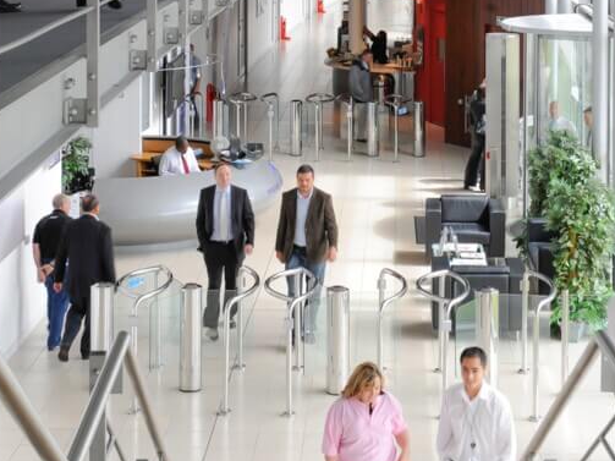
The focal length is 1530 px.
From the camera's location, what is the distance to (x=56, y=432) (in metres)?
9.62

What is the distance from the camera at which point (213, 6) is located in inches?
401

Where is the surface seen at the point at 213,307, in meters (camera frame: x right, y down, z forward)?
(-0.67, 0.55, 10.93)

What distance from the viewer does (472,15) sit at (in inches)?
880

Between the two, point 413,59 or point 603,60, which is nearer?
point 603,60

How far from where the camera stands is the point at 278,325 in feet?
40.5

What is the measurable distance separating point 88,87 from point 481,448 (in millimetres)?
2557

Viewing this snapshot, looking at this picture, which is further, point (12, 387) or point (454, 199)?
point (454, 199)

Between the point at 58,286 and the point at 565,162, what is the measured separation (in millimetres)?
4551

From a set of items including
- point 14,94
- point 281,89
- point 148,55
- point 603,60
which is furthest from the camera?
point 281,89

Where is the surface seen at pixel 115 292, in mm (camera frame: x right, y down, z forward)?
(-1305, 424, 10425)

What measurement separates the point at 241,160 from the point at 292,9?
27.4m

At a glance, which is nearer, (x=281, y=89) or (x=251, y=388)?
(x=251, y=388)

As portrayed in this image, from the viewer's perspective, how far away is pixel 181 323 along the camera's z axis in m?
10.7

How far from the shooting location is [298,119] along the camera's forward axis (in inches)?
849

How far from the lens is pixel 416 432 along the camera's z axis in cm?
976

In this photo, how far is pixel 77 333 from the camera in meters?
11.4

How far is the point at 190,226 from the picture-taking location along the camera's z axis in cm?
1498

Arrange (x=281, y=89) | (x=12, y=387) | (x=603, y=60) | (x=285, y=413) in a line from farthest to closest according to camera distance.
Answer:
1. (x=281, y=89)
2. (x=603, y=60)
3. (x=285, y=413)
4. (x=12, y=387)

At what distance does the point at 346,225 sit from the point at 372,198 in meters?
1.74

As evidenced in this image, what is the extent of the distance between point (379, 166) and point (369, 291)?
7.43 meters

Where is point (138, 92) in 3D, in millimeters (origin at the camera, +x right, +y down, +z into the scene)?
(-1966, -1611, 17848)

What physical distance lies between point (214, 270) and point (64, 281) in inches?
50.7
